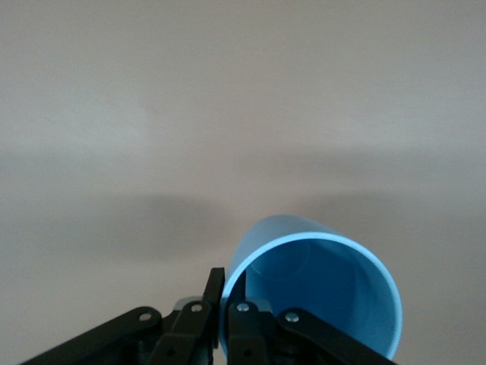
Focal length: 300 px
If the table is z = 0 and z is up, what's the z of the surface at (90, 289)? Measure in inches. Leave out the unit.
0.0
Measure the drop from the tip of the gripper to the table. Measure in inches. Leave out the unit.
7.1
